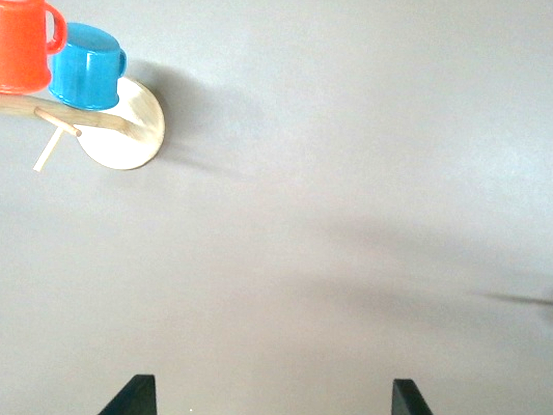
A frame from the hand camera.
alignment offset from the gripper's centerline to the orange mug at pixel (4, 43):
21.6 cm to the left, 20.7 cm up
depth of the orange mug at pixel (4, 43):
30.5 cm
